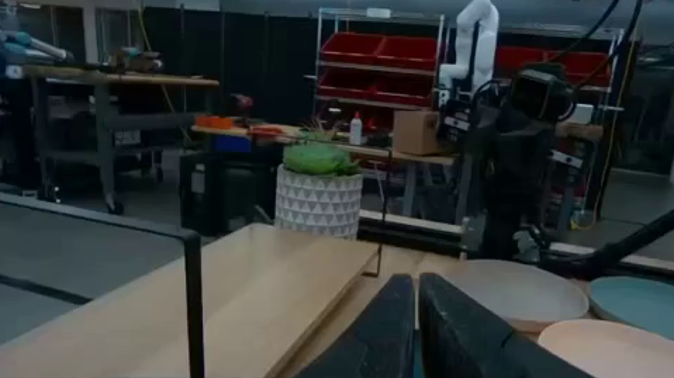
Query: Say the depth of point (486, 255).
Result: 718 mm
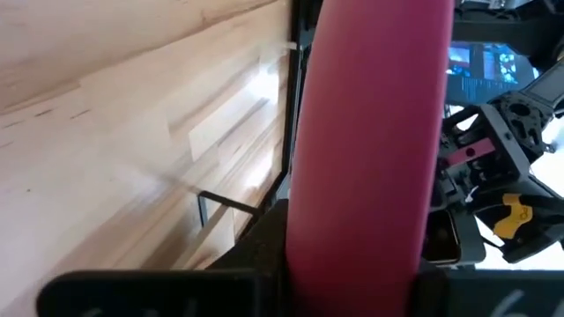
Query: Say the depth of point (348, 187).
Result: 60 mm
